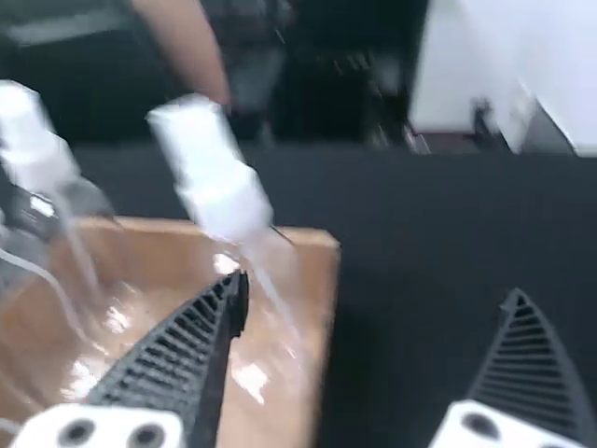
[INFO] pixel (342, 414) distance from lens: 20.5 cm
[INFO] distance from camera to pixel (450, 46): 166.7 cm
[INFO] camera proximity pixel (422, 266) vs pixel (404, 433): pixel (404, 433)
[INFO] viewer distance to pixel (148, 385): 8.7 cm
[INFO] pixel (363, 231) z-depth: 30.0 cm
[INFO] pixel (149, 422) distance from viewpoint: 7.6 cm
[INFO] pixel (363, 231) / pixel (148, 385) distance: 22.9 cm
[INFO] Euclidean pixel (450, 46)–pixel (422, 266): 165.7 cm
